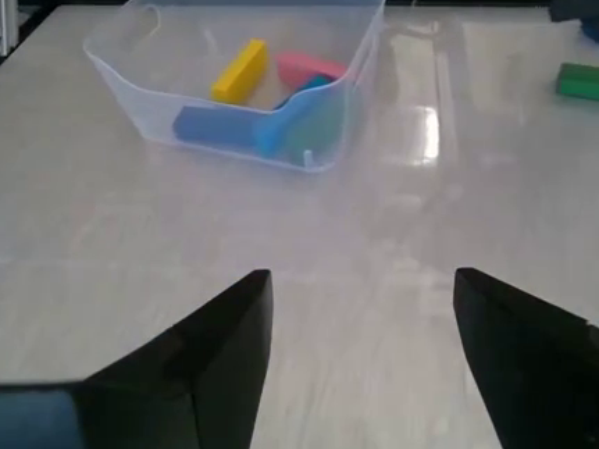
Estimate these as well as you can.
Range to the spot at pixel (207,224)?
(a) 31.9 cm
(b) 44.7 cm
(a) 31.9 cm
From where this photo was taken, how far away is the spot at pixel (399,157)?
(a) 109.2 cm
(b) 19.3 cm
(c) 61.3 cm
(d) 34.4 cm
(d) 34.4 cm
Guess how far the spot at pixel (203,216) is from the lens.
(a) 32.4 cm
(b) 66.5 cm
(a) 32.4 cm
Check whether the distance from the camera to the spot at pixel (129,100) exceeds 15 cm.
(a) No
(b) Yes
(b) Yes
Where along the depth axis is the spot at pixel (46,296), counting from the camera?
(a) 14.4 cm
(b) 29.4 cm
(b) 29.4 cm
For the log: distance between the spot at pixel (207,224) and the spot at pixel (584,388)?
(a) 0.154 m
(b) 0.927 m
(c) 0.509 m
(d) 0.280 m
(d) 0.280 m
